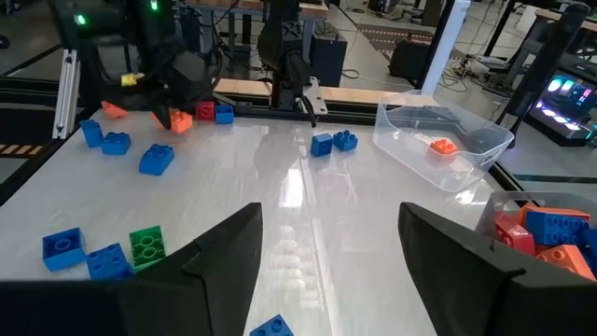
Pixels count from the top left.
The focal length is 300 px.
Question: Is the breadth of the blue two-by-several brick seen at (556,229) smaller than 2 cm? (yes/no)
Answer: no

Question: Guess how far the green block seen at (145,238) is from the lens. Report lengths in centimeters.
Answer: 32.5 cm

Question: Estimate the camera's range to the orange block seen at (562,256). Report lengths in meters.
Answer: 0.292 m

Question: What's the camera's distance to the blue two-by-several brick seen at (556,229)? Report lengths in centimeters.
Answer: 30.5 cm

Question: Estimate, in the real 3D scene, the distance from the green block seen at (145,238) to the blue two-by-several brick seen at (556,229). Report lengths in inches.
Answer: 16.9 in

